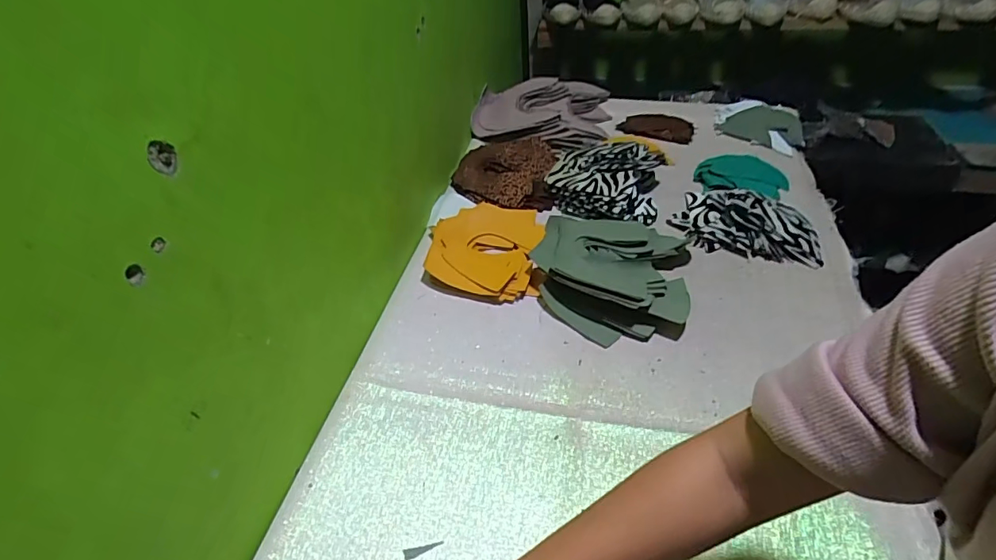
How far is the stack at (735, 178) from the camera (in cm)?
85.6
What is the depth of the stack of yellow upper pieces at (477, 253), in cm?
74.4
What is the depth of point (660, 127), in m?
0.98
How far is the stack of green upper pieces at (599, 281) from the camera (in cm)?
68.2
